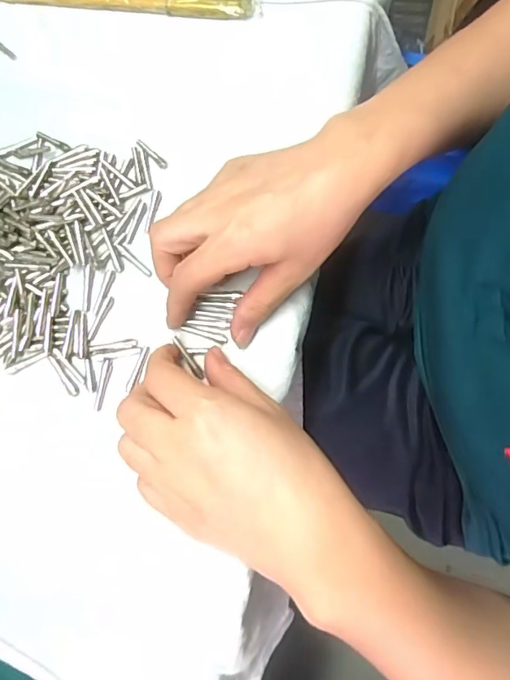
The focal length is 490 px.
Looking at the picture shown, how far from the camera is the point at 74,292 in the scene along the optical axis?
31.7cm

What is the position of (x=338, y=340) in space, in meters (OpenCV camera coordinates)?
(0.069, -0.002, 0.407)

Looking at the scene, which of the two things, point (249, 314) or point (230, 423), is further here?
point (249, 314)

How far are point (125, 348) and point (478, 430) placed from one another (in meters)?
0.201

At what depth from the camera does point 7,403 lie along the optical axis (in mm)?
314

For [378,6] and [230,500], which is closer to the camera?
[230,500]

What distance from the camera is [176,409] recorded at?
0.250 meters

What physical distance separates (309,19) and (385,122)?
0.450 feet

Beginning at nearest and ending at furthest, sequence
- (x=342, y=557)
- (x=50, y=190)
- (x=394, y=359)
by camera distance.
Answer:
(x=342, y=557), (x=50, y=190), (x=394, y=359)

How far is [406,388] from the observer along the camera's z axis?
1.336ft

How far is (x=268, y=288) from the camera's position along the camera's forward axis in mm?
277

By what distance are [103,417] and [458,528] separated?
288 millimetres

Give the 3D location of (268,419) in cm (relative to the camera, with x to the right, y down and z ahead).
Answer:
(0.7, 3.6, 24.8)

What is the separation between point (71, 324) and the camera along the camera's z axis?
0.314 meters

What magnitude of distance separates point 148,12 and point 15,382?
27.7cm

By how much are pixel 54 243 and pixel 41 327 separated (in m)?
0.054

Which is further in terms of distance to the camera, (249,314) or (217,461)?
(249,314)

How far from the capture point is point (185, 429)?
23.9 cm

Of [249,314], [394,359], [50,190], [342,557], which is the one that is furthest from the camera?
[394,359]

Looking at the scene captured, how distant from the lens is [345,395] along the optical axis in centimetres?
39.8

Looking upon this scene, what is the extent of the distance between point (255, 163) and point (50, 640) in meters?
0.278

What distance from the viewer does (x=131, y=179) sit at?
0.320 metres

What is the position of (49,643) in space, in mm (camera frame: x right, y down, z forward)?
(-107, 155, 294)
